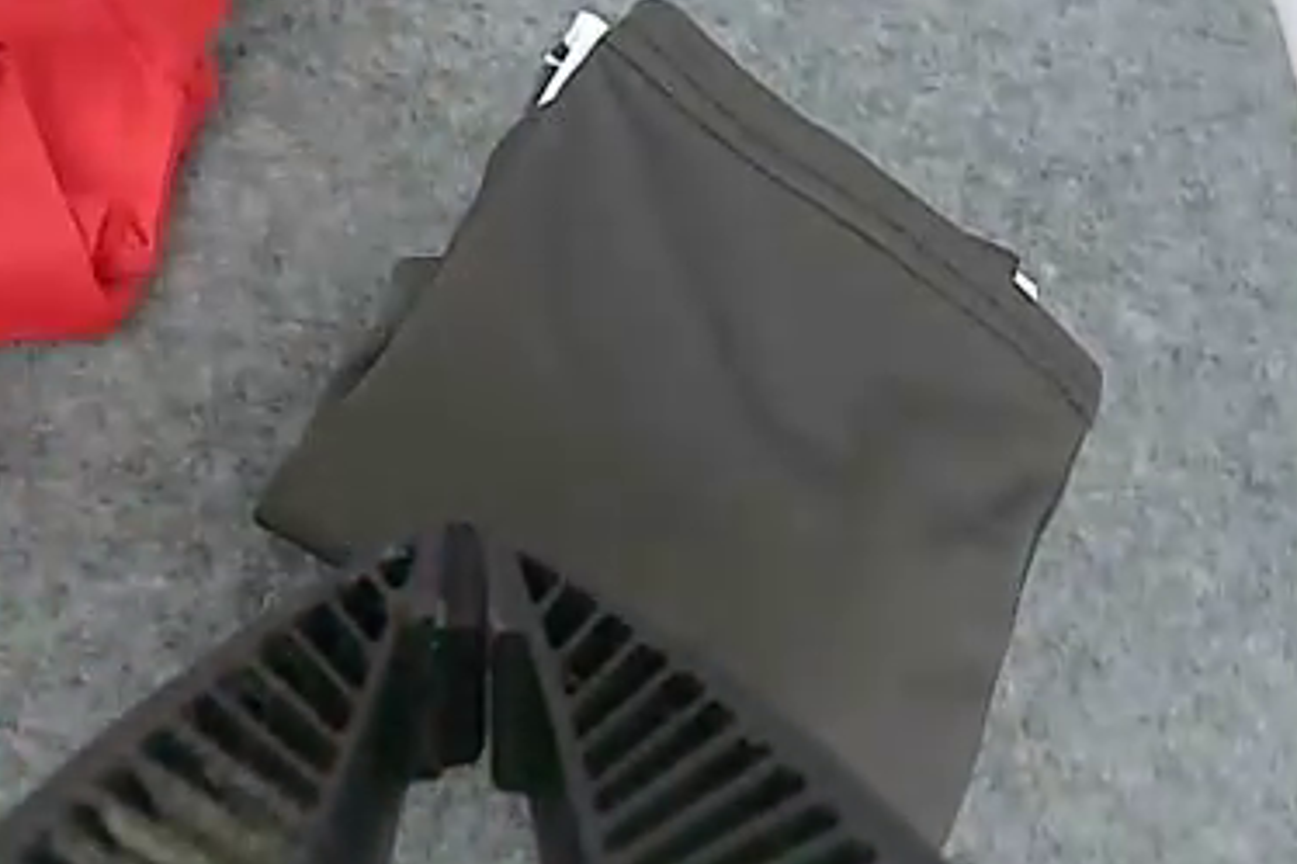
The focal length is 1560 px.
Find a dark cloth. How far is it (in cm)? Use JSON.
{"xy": [698, 362], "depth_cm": 35.1}
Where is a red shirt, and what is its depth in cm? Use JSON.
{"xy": [5, 78], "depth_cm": 30.3}
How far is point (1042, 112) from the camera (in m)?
0.51
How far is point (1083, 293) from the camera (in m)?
0.48
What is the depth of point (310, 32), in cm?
38.8
